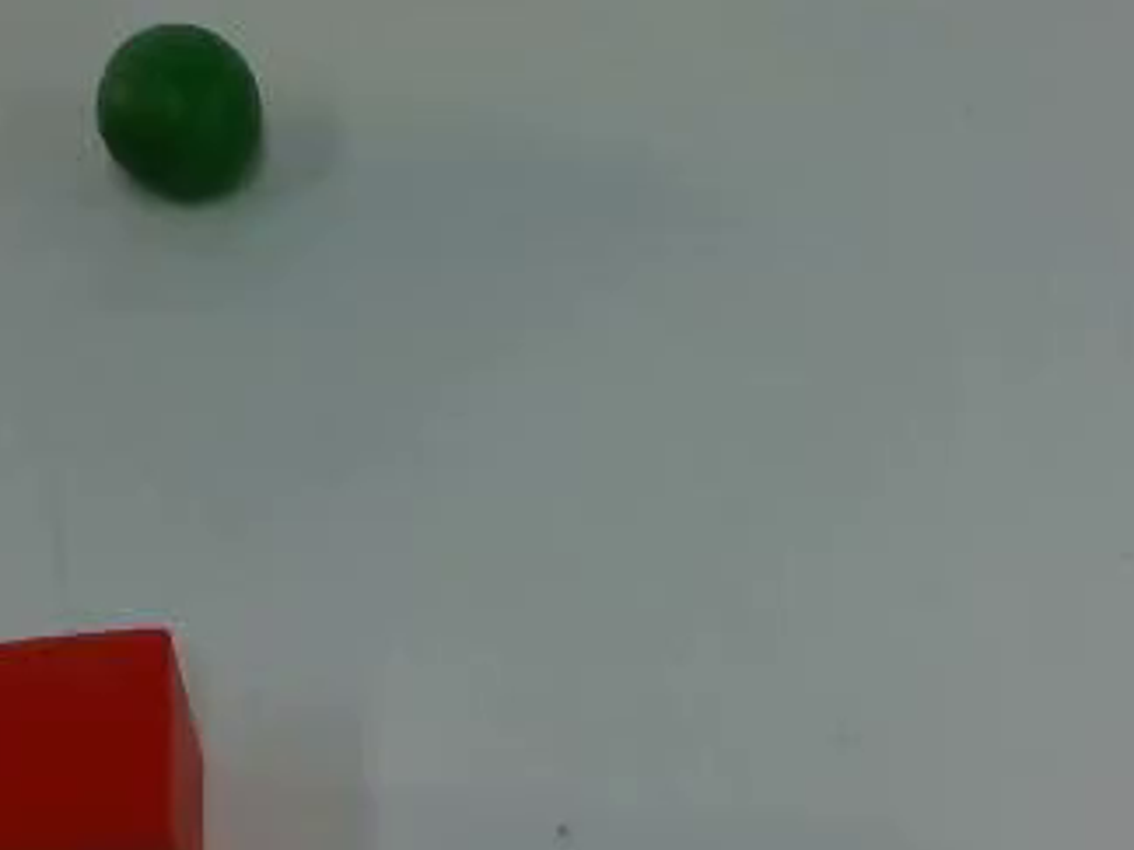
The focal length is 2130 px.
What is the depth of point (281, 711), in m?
0.470
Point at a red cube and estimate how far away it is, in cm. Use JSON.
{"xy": [54, 827], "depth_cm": 39.4}
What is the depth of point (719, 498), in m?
0.507
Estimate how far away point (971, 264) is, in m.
0.556
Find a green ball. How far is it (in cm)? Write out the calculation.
Pixel: (180, 99)
Opposite edges: (178, 26), (178, 201)
Size in pixels = 201 − 26 = 175 px
True size ≈ 4.5 cm
Distance = focal length × true size ÷ size in pixels = 2130 × 4.5 ÷ 175 = 54.8 cm
